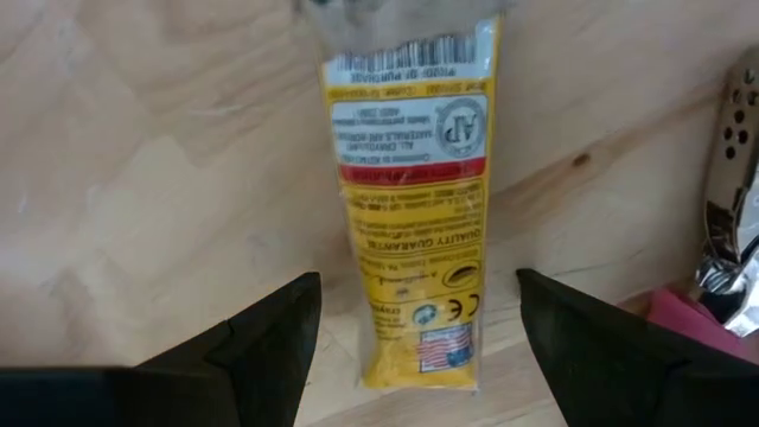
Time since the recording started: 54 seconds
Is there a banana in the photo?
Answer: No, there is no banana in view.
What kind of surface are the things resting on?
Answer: A light wooden surface
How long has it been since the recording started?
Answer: It has been 54 seconds since the recording started.
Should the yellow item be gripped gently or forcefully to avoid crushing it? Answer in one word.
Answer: Gently
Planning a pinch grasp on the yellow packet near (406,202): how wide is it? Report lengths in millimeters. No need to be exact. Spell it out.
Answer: Thirty-four millimetres.
